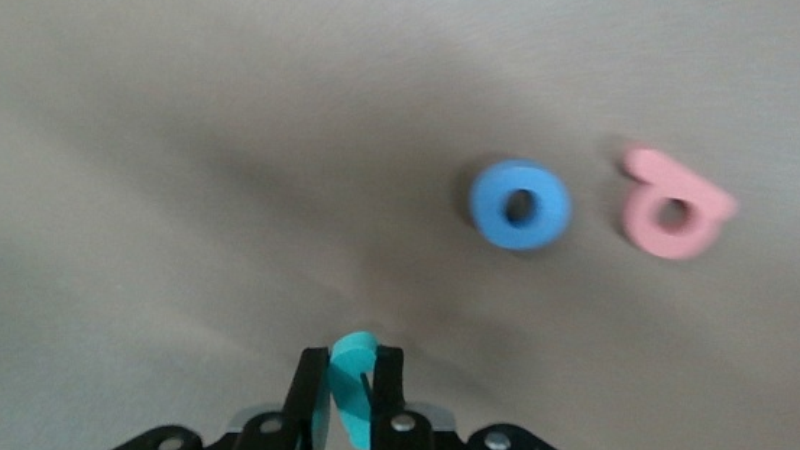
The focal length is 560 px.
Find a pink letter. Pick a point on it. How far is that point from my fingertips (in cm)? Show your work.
Where the fingertips would meet: at (349, 381), depth ≈ 16.4 cm
Pink letter: at (667, 181), depth ≈ 14.7 cm
Ahead = object depth − fingertip depth = 14.7 − 16.4 = -1.7 cm
Right of the fingertips ≈ 8.5 cm
Down from the fingertips ≈ -5.9 cm
Total distance = √(ahead² + right² + down²) = √((-1.7)² + 8.5² + (-5.9)²) = 10.5 cm
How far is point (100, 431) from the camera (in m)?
0.184
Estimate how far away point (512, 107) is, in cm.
15.1
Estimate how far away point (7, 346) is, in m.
0.176
